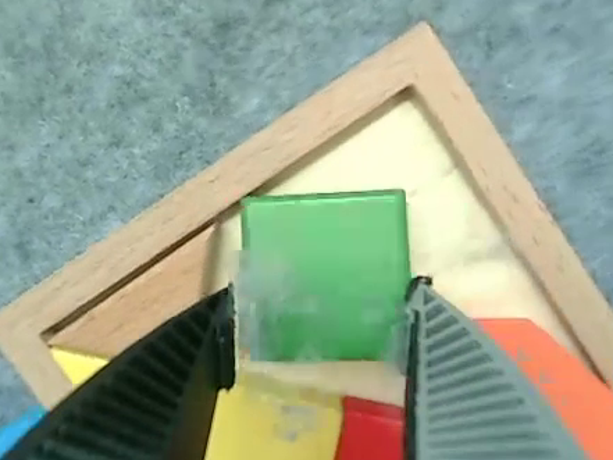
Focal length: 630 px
Depth to the green square, please.
A. 20.4 inches B. 4.8 inches C. 9.9 inches
Answer:
B
Any idea how wide the green square is?
A. 2.9 inches B. 6.2 inches C. 1.4 inches
Answer:
C
What's the depth to the square wooden tray?
A. 5.2 inches B. 3.3 inches C. 1.3 inches D. 2.0 inches
Answer:
A
